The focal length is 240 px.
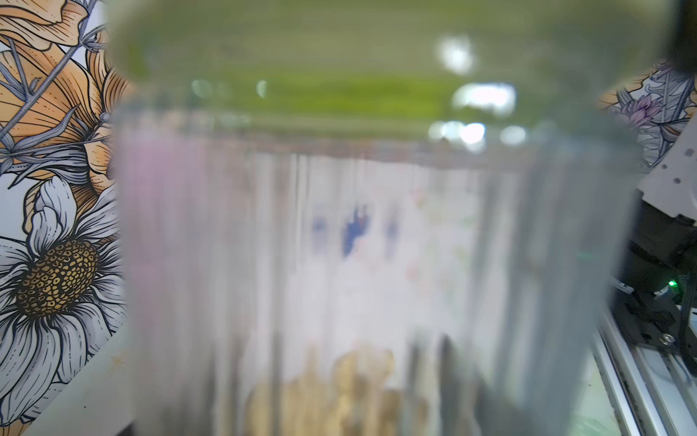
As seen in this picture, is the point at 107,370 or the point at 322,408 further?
the point at 107,370

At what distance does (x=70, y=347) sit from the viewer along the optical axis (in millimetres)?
379

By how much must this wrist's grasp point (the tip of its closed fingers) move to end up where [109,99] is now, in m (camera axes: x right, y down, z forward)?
(-0.379, -0.221, 0.304)

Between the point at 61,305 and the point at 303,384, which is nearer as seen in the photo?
the point at 303,384

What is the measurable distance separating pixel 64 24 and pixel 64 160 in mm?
177

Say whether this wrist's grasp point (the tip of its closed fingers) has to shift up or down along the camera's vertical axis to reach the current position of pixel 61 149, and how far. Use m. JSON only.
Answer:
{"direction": "up", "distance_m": 0.133}

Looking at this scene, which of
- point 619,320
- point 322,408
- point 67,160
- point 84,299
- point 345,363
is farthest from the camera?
point 84,299

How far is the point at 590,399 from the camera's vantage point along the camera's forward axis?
0.28 meters

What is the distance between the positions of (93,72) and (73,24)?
5.8 centimetres

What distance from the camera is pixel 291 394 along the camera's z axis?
250mm

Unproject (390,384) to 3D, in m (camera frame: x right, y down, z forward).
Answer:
(0.050, 0.162, 0.244)

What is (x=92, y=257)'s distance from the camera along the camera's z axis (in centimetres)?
39.7

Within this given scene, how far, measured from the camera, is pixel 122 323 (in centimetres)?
44.5

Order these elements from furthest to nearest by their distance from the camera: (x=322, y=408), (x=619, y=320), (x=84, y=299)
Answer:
(x=84, y=299)
(x=619, y=320)
(x=322, y=408)

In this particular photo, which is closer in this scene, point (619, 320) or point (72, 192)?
point (619, 320)

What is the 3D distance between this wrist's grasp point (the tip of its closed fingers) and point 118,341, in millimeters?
516

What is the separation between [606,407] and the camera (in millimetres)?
271

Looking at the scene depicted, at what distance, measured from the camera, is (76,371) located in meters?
0.39

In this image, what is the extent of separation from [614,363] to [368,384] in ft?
1.39

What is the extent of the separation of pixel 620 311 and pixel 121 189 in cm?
73.1

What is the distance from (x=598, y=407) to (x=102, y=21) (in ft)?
2.71

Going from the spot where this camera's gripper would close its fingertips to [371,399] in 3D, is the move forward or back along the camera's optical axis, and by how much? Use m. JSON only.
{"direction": "back", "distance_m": 0.032}

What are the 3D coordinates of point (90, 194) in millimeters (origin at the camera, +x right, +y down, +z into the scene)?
(-398, -24, 388)

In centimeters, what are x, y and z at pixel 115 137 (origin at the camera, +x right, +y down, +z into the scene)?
(-36.1, -10.9, 39.1)

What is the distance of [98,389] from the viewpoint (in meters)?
0.36

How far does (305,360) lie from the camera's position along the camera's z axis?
0.26 metres

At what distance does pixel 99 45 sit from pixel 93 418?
51.2 centimetres
